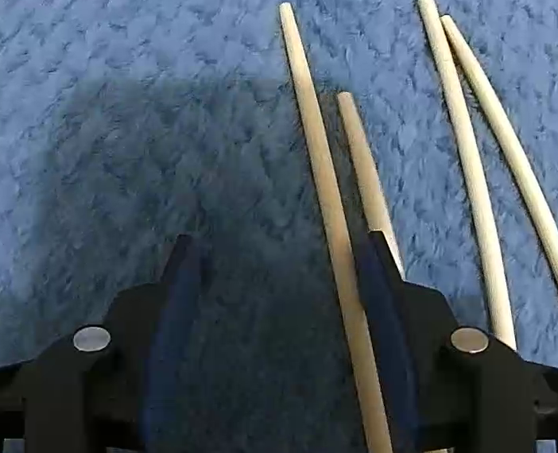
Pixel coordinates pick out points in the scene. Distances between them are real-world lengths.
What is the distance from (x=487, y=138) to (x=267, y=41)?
0.257 feet

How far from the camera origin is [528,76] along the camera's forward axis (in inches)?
6.09

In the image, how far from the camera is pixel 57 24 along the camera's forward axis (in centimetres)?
14.7

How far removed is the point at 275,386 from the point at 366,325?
0.028 metres

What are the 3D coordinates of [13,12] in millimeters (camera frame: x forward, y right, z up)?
(147, -98, 73)

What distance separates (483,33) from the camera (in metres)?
0.158

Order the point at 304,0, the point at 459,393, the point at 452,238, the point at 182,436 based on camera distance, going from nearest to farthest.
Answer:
the point at 459,393, the point at 182,436, the point at 452,238, the point at 304,0

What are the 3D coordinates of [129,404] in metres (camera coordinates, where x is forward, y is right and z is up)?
(0.066, -0.021, -0.027)

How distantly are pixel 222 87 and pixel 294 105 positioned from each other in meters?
0.023

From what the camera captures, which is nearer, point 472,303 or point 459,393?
point 459,393

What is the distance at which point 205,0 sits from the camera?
153mm

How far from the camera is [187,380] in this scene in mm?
120

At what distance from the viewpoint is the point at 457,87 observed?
146 mm

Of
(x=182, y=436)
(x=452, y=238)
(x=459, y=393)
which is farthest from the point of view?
(x=452, y=238)

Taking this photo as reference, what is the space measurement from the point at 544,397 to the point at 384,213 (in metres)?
0.075

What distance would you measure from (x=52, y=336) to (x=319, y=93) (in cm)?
10.5

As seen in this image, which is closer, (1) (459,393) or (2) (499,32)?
(1) (459,393)

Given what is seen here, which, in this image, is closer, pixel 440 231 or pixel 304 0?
pixel 440 231

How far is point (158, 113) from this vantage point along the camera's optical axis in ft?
0.459

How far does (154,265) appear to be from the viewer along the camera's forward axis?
0.127 metres

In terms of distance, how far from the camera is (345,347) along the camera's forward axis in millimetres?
125

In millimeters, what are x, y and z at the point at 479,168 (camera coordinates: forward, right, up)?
(138, 60, 15)

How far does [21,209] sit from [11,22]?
7.2 centimetres
